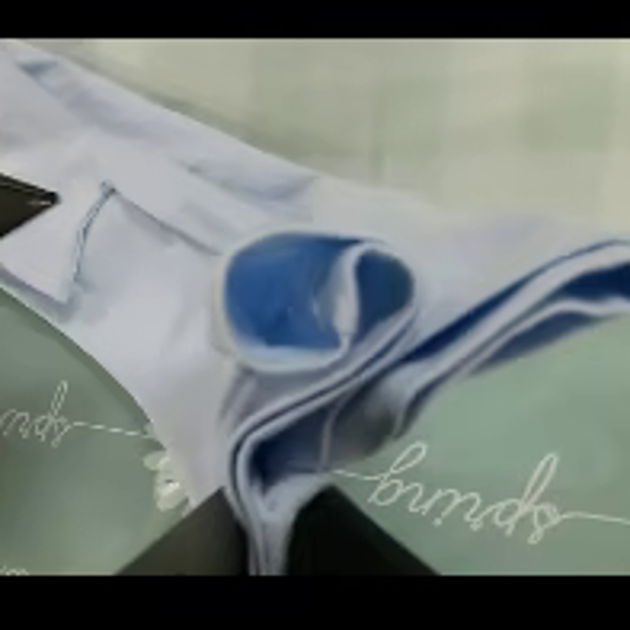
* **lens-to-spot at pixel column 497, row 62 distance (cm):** 38.5
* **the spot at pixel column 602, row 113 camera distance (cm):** 36.6
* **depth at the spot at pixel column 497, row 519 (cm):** 36.4
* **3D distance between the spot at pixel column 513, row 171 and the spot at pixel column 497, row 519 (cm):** 17.5
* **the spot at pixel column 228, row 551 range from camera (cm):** 14.1
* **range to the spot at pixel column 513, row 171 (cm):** 38.2
